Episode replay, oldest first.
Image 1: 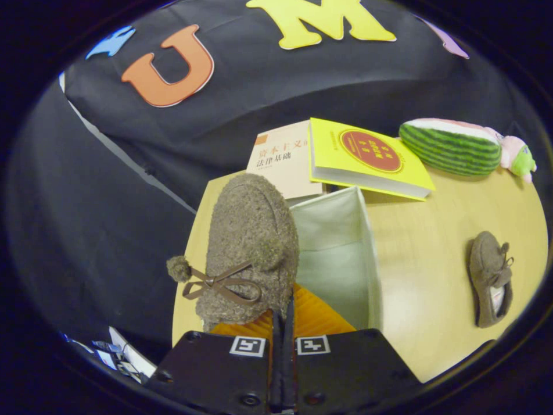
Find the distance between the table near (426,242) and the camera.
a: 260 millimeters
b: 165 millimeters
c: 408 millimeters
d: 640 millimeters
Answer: a
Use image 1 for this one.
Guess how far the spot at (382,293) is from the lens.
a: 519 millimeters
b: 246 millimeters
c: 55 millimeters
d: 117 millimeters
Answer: b
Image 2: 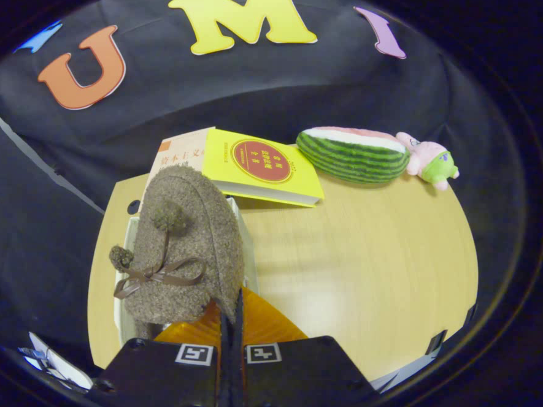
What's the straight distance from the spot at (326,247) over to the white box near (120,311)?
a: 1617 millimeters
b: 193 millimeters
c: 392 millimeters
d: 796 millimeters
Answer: c
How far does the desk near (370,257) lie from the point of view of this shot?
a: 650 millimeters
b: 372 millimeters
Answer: b
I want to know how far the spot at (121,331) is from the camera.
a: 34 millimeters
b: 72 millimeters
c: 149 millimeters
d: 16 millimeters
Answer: c
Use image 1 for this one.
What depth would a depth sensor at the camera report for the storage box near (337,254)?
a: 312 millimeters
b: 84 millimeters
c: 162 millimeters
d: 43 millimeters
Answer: a
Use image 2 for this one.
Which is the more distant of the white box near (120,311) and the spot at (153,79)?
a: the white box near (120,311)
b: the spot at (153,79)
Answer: b
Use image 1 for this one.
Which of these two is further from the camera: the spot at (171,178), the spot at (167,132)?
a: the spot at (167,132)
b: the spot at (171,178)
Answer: b
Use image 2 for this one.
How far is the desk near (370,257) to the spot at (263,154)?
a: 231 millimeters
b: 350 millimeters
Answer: b
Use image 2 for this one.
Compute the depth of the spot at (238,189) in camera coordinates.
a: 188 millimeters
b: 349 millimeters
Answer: b
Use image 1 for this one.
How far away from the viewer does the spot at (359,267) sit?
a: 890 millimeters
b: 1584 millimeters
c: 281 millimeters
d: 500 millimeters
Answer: c
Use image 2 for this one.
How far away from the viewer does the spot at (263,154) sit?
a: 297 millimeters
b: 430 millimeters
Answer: b
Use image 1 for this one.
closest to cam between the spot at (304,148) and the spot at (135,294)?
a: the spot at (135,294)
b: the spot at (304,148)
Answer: b
